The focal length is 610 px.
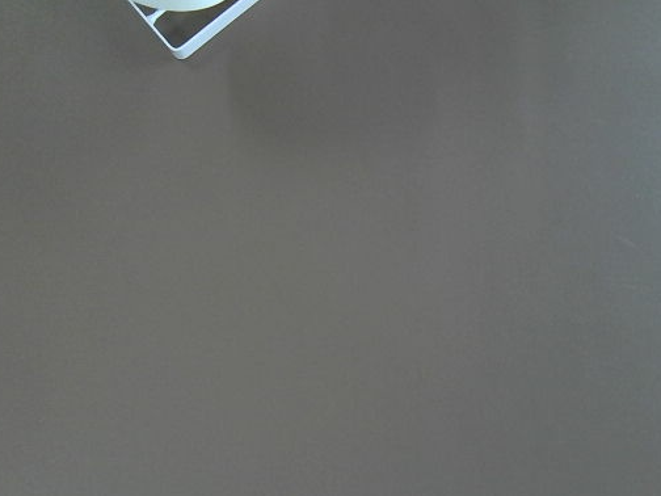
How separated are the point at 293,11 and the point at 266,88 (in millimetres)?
47

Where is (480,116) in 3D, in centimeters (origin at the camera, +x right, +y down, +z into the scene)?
(8.8, -7.7, 35.3)

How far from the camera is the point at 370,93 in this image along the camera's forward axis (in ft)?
1.14

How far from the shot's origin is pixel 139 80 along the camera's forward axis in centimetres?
33.6

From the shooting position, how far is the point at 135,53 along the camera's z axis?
0.34 m

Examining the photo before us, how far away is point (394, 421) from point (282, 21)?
23.3cm

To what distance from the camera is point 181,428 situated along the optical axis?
0.33 meters

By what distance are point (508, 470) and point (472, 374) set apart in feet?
0.20

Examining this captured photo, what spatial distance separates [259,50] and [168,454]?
0.23 metres

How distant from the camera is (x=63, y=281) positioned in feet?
1.08

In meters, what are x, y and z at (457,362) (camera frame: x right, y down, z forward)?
(0.073, 0.066, 0.347)

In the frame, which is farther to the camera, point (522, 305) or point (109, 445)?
point (522, 305)

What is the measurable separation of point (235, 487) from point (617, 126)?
0.30 meters

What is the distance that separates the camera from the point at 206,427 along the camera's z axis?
0.33 m

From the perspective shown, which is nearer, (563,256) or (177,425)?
(177,425)

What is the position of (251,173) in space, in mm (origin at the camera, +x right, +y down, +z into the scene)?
(-44, -41, 339)

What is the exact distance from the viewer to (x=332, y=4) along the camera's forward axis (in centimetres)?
34.7

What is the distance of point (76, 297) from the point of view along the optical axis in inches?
12.96

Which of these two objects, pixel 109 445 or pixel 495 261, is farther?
pixel 495 261

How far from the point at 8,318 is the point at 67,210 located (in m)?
0.06

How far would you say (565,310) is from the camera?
354mm
